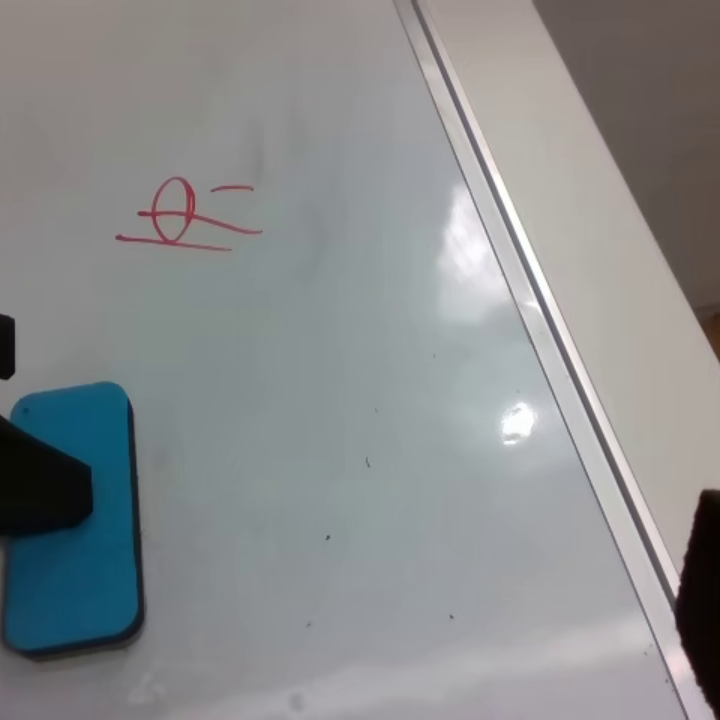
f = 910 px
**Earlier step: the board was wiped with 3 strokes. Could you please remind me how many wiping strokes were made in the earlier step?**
3 strokes

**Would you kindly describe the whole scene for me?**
A glossy white board with a metallic edge strip fills most of the view, with red marker strokes on its upper left part and a few tiny dark specks. A blue, rounded block with a dark underside, which looks like an eraser, sits at the lower left beside a black gripper finger. Bright reflections show on the board, and another dark shape is at the right edge.

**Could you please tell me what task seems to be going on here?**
The gripper seems to be using an eraser to wipe a whiteboard.

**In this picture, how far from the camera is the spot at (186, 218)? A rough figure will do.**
The spot at (186, 218) sits about 49 centimeters away.

